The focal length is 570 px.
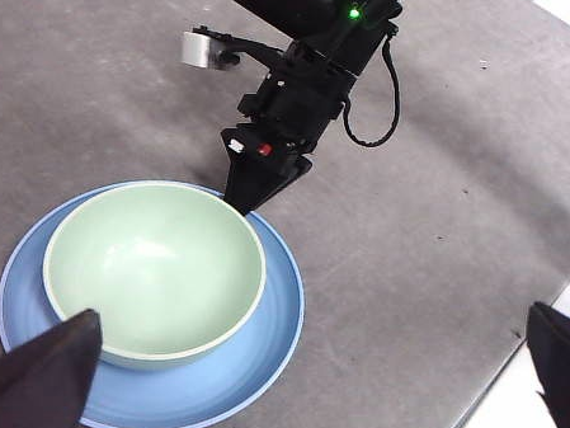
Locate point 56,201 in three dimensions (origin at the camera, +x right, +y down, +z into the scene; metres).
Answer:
(-0.178, -0.010, 0.464)

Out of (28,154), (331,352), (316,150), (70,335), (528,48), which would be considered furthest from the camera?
(528,48)

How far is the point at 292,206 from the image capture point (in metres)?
0.516

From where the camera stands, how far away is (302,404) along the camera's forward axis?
1.320 feet

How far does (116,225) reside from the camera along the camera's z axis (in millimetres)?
421

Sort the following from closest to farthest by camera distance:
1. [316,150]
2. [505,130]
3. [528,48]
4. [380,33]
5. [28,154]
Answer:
[380,33] → [28,154] → [316,150] → [505,130] → [528,48]

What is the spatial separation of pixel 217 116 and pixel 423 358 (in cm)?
29.8

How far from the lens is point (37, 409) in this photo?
0.340ft

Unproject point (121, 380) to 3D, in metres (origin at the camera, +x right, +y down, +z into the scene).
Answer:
(-0.103, 0.105, 0.379)

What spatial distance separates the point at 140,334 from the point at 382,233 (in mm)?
230

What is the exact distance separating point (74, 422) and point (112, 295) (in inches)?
12.14

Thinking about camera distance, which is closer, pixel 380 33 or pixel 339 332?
pixel 380 33

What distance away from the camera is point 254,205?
0.453m

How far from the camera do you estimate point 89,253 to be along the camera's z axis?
0.407m

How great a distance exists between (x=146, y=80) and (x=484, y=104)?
0.405 m

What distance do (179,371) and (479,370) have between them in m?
0.230

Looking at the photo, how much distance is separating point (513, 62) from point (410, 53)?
0.166m

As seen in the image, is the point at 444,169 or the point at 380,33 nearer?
the point at 380,33

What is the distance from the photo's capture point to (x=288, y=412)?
39.7 centimetres

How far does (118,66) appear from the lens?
584mm

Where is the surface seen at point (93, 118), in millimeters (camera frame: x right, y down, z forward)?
(-173, -86, 529)

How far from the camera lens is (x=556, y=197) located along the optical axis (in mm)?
615

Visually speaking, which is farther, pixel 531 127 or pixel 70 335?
pixel 531 127
